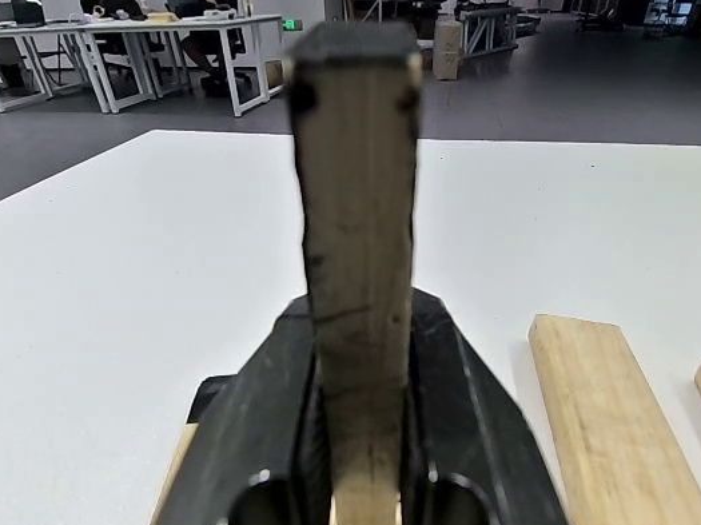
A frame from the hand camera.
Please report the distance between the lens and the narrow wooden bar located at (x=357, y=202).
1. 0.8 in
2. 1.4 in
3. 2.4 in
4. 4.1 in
3
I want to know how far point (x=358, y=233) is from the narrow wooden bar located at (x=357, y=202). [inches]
0.2 in
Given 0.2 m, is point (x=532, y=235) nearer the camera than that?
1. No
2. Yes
1
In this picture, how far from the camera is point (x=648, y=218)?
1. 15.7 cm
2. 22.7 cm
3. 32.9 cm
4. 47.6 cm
3
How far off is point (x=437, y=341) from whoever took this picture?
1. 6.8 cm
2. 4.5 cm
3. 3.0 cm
1
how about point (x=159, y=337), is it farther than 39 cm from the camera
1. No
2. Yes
1
